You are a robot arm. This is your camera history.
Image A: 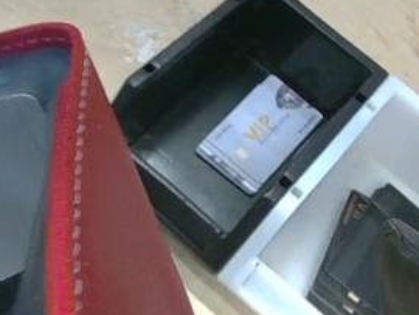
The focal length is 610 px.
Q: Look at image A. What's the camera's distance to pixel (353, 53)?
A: About 428 mm from the camera.
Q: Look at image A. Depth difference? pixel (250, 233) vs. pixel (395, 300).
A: Just about 244 mm.
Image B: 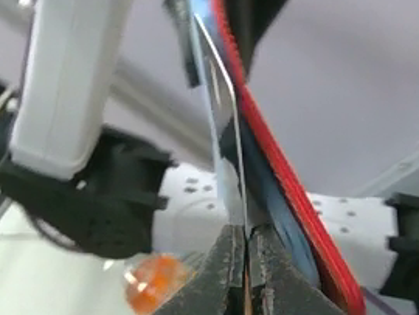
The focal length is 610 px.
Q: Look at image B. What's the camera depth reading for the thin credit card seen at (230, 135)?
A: The camera is 167 mm from the thin credit card seen at (230, 135).
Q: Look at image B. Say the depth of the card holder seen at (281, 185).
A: Maybe 161 mm.
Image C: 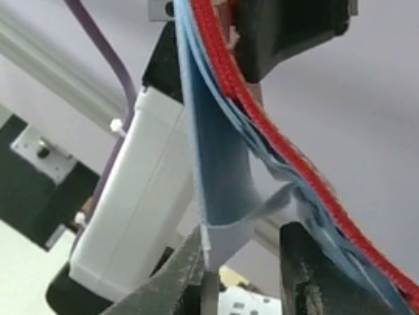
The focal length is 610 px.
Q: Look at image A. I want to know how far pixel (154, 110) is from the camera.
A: Somewhere near 435 mm.
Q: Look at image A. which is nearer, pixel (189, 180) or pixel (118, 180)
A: Looks like pixel (118, 180).
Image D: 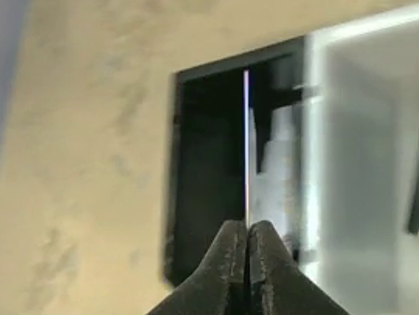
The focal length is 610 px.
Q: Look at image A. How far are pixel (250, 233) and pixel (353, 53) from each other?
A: 153 mm
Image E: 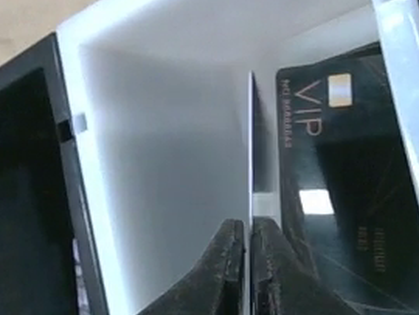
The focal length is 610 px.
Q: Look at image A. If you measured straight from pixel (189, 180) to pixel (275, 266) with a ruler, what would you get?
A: About 87 mm apart.
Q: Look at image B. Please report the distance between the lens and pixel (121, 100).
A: Depth: 800 mm.
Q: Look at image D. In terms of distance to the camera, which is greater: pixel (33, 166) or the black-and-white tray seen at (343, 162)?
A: It would be pixel (33, 166).
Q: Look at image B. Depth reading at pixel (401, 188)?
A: Around 789 mm.
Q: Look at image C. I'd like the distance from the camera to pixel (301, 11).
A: Roughly 216 mm.
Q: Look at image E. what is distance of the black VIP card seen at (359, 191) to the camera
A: I'd say 206 mm.
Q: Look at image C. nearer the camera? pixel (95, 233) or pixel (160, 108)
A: The closer one is pixel (160, 108).
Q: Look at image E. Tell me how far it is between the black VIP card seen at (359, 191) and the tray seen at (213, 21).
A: Straight line: 75 mm.
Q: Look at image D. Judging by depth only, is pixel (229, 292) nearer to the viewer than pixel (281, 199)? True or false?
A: true
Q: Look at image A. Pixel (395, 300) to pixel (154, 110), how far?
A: That's roughly 322 mm.
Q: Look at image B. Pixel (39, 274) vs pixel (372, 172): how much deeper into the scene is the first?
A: Close to 2124 mm.
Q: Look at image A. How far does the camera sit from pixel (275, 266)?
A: Approximately 428 mm.
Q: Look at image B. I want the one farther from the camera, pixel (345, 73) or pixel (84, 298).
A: Pixel (84, 298), by depth.
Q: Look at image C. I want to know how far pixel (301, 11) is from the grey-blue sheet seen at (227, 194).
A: I get 114 mm.
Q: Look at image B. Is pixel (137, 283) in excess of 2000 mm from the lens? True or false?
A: false
